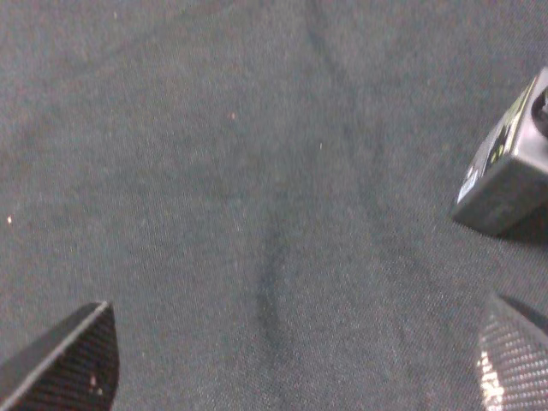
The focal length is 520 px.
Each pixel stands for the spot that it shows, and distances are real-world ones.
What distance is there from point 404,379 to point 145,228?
198 millimetres

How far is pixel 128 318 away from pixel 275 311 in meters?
0.096

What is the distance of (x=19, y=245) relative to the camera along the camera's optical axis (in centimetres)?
36.1

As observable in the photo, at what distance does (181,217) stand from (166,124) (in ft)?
0.243

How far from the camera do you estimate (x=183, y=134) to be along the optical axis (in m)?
0.387

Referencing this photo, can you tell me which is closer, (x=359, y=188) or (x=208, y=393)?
(x=208, y=393)

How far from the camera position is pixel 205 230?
1.189ft

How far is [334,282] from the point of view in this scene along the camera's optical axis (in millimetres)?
349

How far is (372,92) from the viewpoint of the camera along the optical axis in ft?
1.301

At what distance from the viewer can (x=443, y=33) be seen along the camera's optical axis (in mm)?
412

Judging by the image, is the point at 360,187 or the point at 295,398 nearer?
the point at 295,398

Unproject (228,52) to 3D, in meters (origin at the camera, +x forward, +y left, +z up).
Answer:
(0.410, 0.035, 0.117)

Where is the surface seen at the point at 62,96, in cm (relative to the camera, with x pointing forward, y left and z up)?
(39.9, 15.9, 8.1)

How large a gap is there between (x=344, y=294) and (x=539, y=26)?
0.875 ft

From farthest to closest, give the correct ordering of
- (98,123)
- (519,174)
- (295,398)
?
(98,123), (295,398), (519,174)

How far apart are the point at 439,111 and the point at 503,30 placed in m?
0.091

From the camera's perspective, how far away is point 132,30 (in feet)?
1.370

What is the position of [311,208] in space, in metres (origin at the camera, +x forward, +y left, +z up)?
(0.367, -0.027, -0.004)

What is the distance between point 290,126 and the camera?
0.388 metres

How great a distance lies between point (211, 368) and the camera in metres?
0.332

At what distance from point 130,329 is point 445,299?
0.207 meters

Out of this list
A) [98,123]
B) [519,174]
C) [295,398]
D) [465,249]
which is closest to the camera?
[519,174]
